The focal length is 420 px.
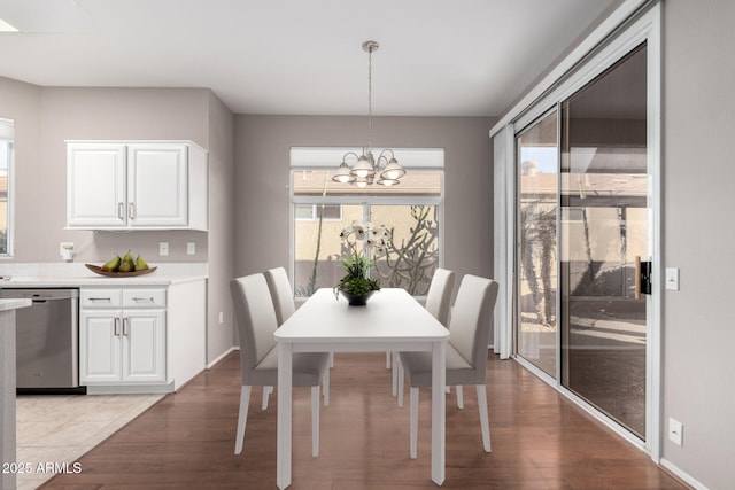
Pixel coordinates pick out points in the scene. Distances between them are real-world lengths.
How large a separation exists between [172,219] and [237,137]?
156 centimetres

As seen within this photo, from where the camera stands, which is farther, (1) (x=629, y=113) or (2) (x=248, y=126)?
(2) (x=248, y=126)

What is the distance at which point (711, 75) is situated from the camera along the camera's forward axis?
6.23 ft

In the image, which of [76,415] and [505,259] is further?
[505,259]

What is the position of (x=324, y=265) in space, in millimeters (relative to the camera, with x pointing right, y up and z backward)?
(-515, -247, -5059)

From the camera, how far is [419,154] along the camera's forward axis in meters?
5.00

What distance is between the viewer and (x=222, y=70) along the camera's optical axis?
12.1 feet

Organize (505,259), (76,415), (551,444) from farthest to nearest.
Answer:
(505,259) > (76,415) > (551,444)

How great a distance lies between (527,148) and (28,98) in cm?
476

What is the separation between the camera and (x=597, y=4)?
2674mm

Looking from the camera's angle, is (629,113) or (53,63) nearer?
(629,113)

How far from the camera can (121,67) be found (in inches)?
143

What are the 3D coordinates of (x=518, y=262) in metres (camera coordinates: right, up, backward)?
(1.55, -0.18, -4.35)

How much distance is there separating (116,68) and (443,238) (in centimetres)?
362

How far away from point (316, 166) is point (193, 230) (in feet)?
5.23

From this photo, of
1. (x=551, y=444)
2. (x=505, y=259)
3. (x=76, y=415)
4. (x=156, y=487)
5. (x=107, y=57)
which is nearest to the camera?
(x=156, y=487)

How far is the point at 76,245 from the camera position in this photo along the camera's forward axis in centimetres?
402

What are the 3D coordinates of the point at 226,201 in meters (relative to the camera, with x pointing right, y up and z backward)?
(-1.53, 0.48, -4.61)

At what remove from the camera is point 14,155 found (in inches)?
152

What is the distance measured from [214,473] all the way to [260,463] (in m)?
0.23

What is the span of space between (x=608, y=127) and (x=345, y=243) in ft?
9.98

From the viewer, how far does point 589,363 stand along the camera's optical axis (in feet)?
9.71

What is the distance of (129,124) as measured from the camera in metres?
4.05
